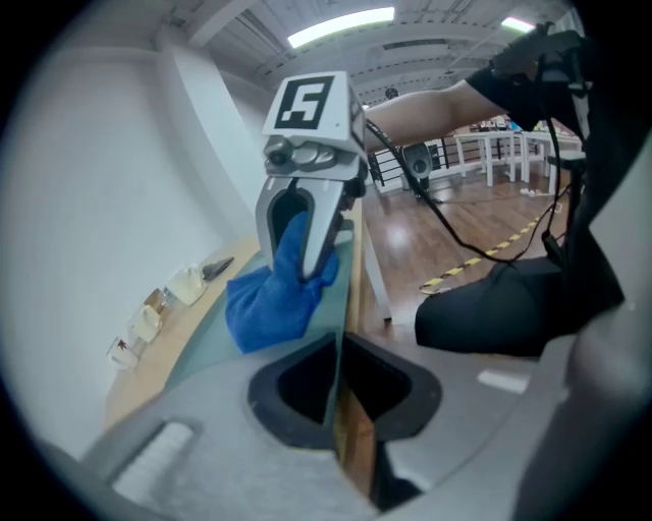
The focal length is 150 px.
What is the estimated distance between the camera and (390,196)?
2503 mm

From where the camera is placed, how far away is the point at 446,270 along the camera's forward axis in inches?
36.40

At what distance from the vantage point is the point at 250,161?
1006mm

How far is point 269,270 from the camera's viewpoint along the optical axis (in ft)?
0.50

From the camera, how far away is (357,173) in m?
0.12

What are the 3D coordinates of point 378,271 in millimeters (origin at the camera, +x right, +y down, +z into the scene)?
(224, 63, 703)

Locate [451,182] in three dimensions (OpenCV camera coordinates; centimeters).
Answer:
(205.7, -129.2, 204.7)

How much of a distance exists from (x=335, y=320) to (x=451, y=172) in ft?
11.89

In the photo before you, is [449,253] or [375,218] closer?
[449,253]

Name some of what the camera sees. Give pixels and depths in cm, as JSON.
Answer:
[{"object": "cloth", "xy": [266, 304], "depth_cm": 11.3}]

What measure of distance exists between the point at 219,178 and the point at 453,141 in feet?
11.99

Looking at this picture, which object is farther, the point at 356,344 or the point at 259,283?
the point at 259,283

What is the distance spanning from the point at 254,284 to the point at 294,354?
0.10 meters

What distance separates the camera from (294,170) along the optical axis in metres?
0.14

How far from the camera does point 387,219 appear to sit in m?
1.86

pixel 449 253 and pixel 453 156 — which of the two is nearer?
pixel 449 253

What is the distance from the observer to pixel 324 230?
134mm

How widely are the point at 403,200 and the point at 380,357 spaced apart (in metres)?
2.52
